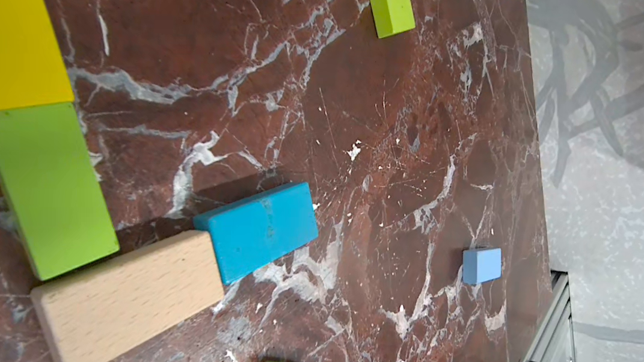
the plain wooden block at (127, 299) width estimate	0.031 m
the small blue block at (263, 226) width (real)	0.031 m
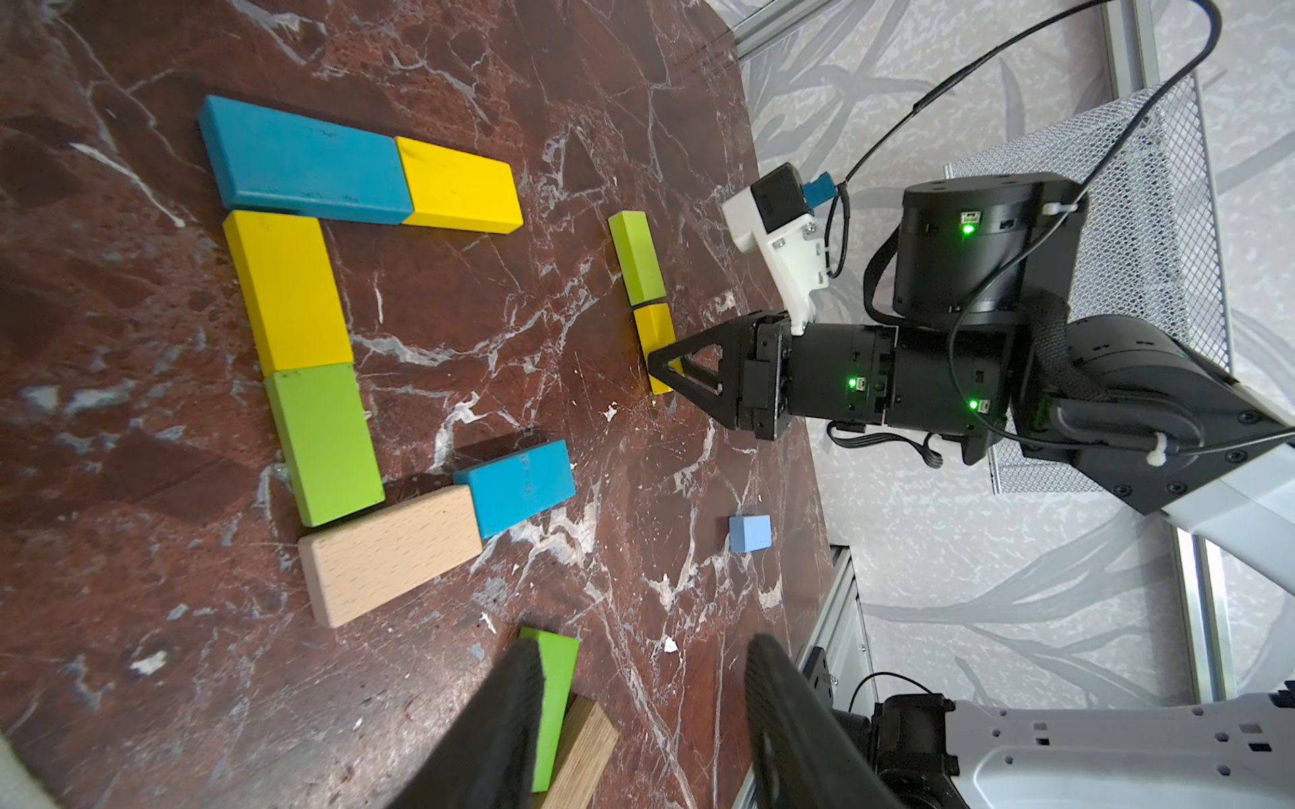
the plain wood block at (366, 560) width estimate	0.030 m
